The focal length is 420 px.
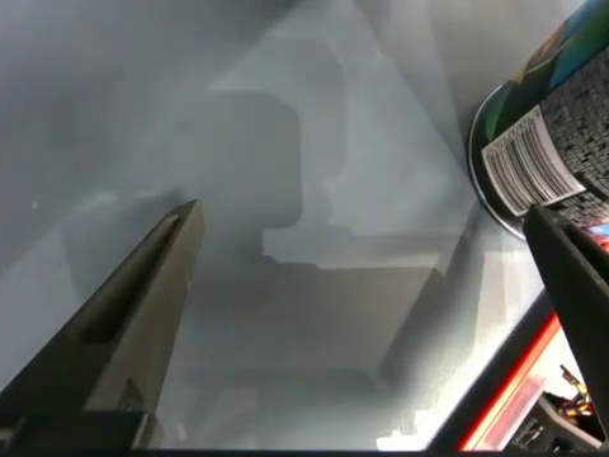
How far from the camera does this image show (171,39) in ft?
0.497

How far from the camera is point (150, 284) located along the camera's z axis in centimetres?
9.0

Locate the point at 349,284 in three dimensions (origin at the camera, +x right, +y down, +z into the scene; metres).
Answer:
(0.015, 0.019, 0.134)

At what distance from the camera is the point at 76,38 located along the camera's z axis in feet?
0.498

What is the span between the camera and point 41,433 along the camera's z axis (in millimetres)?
62

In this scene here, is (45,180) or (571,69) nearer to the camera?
(571,69)

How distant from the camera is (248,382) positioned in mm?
129

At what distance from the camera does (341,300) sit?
0.134 metres

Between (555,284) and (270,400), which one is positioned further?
(270,400)

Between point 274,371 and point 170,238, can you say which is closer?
point 170,238

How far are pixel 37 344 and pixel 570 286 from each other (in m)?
0.152

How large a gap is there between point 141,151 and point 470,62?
4.74 inches

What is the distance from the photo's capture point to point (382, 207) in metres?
0.139

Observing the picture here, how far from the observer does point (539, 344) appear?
0.131 meters

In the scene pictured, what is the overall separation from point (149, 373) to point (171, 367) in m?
0.044

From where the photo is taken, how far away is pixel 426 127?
0.475 feet

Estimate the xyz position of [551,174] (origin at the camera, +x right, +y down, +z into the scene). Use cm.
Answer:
(6.8, -1.5, 11.0)

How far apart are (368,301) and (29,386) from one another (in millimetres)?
91

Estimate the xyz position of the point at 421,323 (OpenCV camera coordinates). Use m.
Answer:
(0.038, 0.031, 0.132)

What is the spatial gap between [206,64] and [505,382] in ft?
0.486

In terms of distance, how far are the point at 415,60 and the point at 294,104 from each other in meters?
0.047
